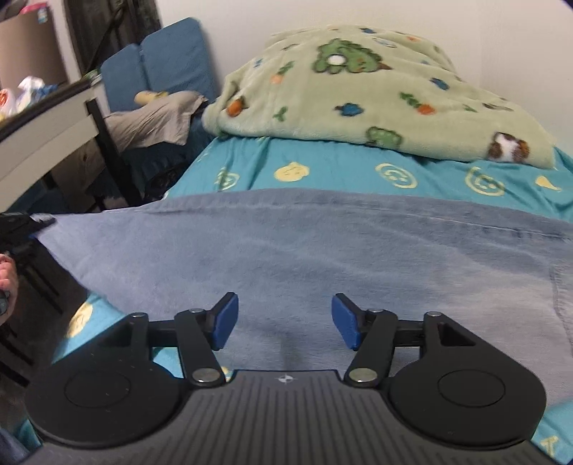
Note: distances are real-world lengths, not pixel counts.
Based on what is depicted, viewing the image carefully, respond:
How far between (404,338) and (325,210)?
8.51 inches

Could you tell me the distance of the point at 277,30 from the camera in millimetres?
894

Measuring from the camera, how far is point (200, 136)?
35.91 inches

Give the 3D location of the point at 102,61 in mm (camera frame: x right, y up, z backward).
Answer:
(-1163, 1087, -1107)

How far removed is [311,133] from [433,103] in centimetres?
28.3

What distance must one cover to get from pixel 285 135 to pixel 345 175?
216mm

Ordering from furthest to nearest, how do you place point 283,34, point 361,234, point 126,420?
1. point 283,34
2. point 361,234
3. point 126,420

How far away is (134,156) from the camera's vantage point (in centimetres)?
89.3

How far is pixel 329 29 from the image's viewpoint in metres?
0.636

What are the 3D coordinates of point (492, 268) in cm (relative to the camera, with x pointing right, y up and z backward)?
(19.2, -3.2, -19.4)

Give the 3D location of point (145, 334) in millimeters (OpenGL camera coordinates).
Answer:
(-45, -32, -71)

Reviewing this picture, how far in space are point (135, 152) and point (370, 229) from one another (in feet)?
3.173

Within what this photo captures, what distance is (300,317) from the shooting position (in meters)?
0.195

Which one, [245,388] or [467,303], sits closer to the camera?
[245,388]

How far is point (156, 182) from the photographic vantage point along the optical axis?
929 mm

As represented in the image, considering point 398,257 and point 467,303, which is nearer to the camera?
point 467,303

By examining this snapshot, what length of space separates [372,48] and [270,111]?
1.079 ft

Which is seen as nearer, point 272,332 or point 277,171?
point 272,332

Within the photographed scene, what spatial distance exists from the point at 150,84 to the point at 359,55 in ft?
3.320

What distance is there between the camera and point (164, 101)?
816 mm

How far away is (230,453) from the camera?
34 mm

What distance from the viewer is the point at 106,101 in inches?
43.85

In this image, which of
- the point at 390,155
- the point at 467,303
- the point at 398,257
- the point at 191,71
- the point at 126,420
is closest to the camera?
the point at 126,420
